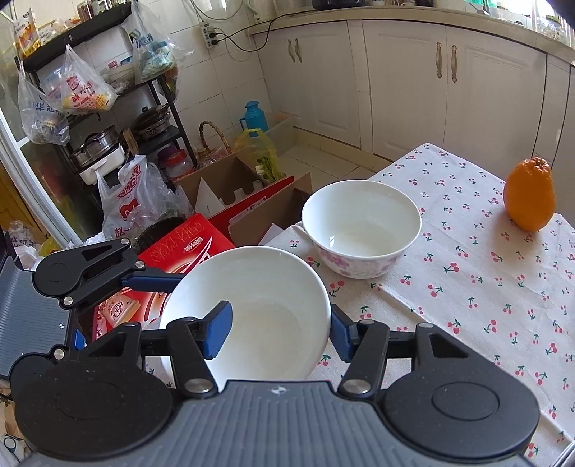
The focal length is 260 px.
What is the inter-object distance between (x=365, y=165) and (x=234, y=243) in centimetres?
96.8

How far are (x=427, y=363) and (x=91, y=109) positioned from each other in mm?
1226

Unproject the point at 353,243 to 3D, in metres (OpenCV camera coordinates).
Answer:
(0.082, -0.004, 0.286)

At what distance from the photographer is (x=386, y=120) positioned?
3.419 ft

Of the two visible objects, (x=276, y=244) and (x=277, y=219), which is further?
(x=277, y=219)

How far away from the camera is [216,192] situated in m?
1.027

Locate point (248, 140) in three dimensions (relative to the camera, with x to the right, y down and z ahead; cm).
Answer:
(-14.1, -50.1, 120.0)

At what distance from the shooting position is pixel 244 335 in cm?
16.6

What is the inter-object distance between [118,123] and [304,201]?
3.916ft

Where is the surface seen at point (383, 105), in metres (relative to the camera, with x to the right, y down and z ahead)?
(0.465, -0.625, 1.001)

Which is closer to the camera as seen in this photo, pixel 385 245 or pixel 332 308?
pixel 332 308

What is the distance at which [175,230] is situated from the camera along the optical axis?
2.012 ft

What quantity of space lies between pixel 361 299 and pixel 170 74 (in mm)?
1210

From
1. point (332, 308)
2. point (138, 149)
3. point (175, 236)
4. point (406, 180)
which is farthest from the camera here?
point (138, 149)

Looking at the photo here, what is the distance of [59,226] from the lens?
672mm

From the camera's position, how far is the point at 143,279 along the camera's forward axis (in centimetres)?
17.6

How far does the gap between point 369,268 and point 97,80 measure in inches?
46.24

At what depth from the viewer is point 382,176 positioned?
35.7cm

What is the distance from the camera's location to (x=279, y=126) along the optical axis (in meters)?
1.514

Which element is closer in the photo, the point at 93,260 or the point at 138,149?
the point at 93,260

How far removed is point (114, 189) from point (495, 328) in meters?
1.257

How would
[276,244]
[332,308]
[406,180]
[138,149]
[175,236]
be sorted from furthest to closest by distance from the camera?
[138,149]
[175,236]
[406,180]
[276,244]
[332,308]

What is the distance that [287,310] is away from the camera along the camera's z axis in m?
0.165
